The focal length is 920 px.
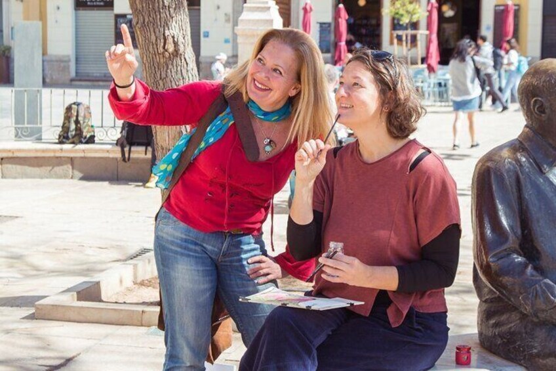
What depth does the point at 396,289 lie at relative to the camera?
2941 millimetres

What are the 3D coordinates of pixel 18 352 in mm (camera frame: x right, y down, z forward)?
(-1457, 937, 5172)

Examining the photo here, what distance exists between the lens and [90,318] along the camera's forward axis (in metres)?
5.73

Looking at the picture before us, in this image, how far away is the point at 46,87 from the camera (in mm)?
30922

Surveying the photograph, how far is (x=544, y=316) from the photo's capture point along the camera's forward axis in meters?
3.06

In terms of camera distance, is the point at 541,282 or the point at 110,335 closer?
the point at 541,282

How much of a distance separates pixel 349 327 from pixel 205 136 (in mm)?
915

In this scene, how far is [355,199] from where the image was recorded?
10.1 feet

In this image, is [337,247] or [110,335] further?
[110,335]

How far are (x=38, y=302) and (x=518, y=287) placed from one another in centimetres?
365

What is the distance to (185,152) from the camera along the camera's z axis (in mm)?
3432

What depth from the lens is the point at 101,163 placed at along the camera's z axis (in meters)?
12.4

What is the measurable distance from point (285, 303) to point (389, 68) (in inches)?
33.8

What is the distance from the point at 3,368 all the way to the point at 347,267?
8.95 feet

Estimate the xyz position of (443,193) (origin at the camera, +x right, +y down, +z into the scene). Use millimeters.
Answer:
(536, 25, 2990)

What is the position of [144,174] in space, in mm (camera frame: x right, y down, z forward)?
(-1766, -139, 12219)

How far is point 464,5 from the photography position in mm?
33156

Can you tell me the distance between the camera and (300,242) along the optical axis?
314 cm

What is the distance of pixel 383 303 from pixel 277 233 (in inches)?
231

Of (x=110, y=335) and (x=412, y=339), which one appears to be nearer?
(x=412, y=339)

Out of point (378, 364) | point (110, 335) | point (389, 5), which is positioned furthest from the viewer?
point (389, 5)

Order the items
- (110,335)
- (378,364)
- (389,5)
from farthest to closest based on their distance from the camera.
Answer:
(389,5) > (110,335) > (378,364)

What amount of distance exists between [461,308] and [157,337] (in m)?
2.06
